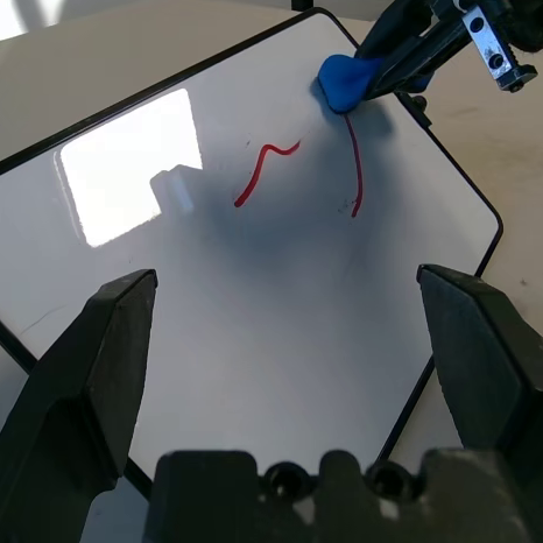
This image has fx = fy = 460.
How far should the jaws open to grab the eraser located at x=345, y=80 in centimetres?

Around 3.3 centimetres.

